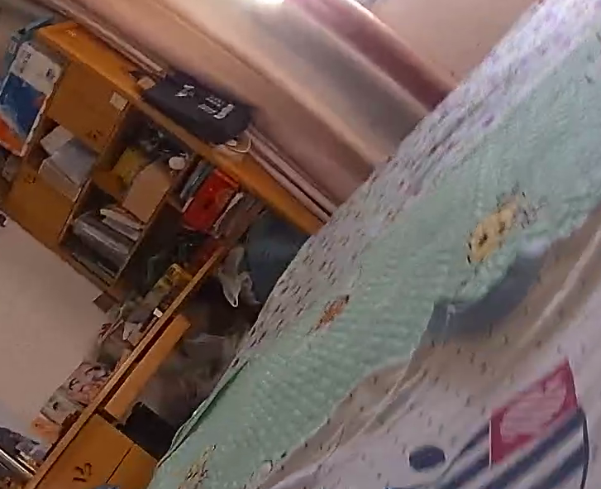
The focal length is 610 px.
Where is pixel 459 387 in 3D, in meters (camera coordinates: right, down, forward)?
(0.103, 0.089, 0.381)

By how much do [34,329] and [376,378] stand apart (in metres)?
2.376

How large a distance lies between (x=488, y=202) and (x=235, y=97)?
210.3 cm

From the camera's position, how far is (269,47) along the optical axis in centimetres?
249.5

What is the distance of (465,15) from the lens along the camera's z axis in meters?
2.304

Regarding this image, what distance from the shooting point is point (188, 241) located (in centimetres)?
271.1

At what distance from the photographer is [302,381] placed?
0.761 m

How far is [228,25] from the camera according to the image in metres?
2.497

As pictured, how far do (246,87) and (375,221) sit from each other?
1.509 meters

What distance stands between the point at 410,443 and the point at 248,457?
1.243 feet

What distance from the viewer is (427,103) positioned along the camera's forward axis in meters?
2.399

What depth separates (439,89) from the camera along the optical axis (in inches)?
92.87

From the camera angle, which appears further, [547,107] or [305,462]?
[547,107]

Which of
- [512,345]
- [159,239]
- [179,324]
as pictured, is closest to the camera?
[512,345]

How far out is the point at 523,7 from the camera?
7.235 feet

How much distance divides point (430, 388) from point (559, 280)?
11.9 cm

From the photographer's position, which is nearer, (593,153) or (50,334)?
(593,153)

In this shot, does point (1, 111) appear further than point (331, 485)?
Yes

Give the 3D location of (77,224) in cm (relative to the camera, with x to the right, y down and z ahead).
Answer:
(-104.0, -11.5, 277.8)

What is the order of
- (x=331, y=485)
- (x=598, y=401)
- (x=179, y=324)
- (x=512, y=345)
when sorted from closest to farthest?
(x=598, y=401)
(x=512, y=345)
(x=331, y=485)
(x=179, y=324)

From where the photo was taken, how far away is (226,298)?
2.623 m

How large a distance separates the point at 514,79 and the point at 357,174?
1.505 meters

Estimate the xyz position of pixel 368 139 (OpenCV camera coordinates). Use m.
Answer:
(0.276, -0.431, 2.490)
